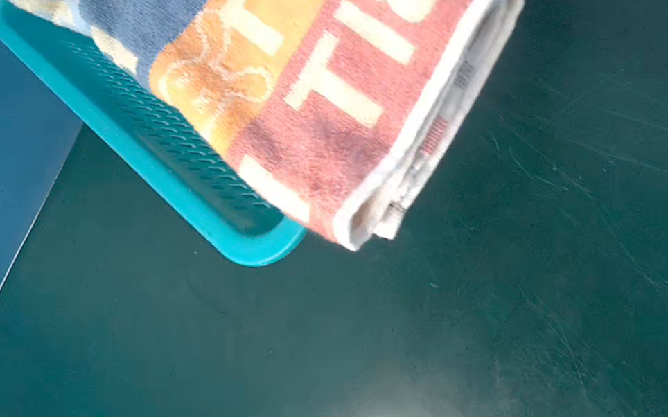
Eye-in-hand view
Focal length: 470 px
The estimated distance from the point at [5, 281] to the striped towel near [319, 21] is 19 in.
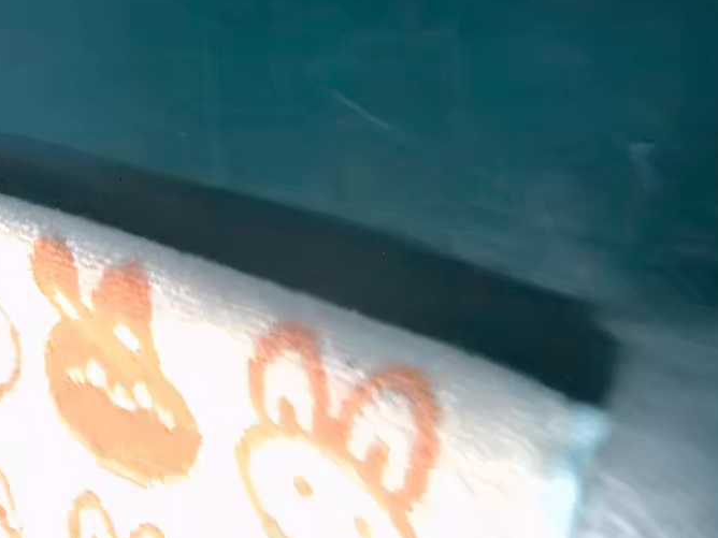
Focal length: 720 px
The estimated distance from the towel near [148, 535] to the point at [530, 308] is 4 in.
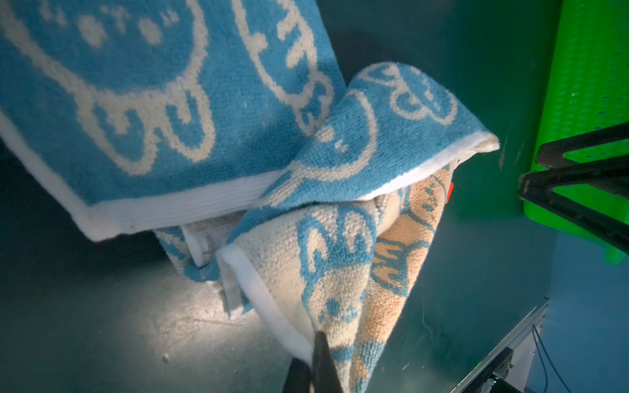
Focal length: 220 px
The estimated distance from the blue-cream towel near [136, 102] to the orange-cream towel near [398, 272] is 6 in.
